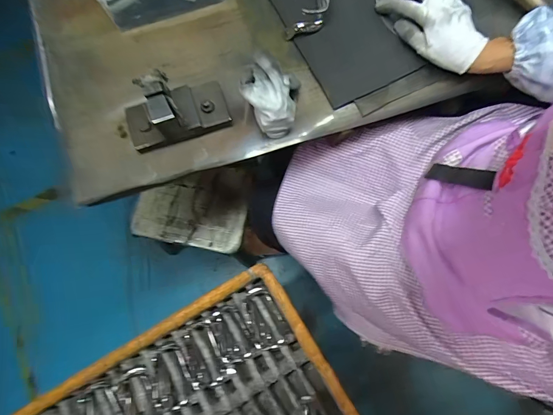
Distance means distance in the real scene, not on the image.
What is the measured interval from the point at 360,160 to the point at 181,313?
1.402 feet

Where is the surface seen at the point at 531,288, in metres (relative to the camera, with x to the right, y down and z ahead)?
(0.213, 0.068, 0.281)

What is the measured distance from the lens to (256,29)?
0.49 meters

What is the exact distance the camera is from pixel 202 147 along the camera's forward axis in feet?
1.50

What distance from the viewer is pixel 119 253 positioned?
1368mm

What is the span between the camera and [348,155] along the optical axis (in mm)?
555

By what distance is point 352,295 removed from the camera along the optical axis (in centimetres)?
51.5

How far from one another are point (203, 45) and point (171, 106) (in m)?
0.16

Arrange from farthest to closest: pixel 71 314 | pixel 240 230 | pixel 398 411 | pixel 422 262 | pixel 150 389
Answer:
pixel 71 314 → pixel 398 411 → pixel 240 230 → pixel 150 389 → pixel 422 262

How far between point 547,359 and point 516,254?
0.13 metres

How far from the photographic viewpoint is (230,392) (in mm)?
624

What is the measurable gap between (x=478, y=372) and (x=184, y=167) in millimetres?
446

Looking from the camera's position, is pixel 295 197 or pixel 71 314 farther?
pixel 71 314

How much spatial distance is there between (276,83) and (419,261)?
0.29 m

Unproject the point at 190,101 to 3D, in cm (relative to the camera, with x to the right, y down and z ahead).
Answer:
(-11.3, -13.8, 44.3)

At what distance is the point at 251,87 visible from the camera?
40.4cm

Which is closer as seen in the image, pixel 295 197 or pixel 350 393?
pixel 295 197

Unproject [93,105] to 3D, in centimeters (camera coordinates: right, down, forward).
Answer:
(-25.8, -14.4, 47.8)

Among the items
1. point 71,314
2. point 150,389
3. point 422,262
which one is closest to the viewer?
point 422,262

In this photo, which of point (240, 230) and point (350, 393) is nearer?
point (240, 230)

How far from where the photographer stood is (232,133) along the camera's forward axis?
18.24 inches

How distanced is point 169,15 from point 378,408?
121.1cm

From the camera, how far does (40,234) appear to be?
4.229 ft
